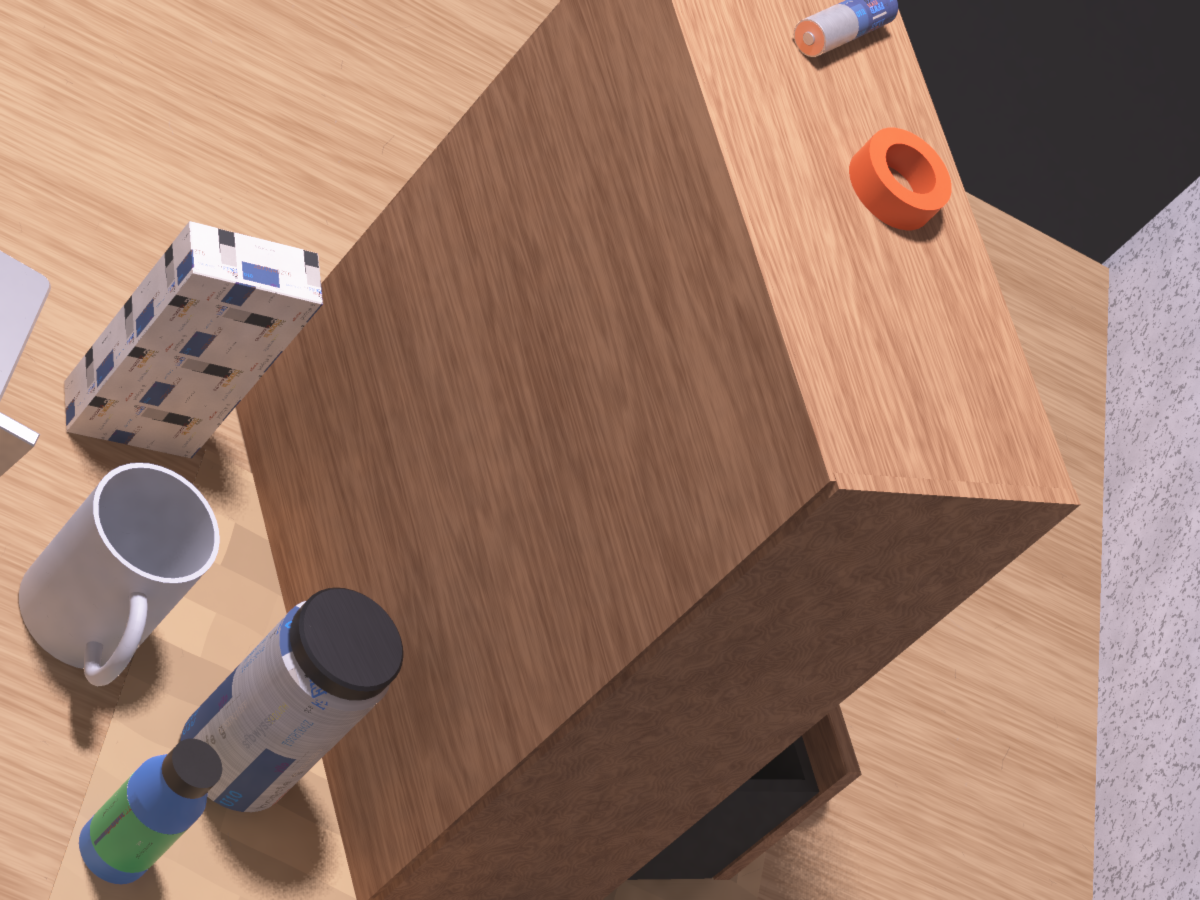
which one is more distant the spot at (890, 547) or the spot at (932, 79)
The spot at (932, 79).
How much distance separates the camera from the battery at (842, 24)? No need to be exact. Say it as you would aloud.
One hundred eighty-eight centimetres.
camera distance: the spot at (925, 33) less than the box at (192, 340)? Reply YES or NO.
NO.
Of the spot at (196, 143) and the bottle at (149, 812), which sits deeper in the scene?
The spot at (196, 143).
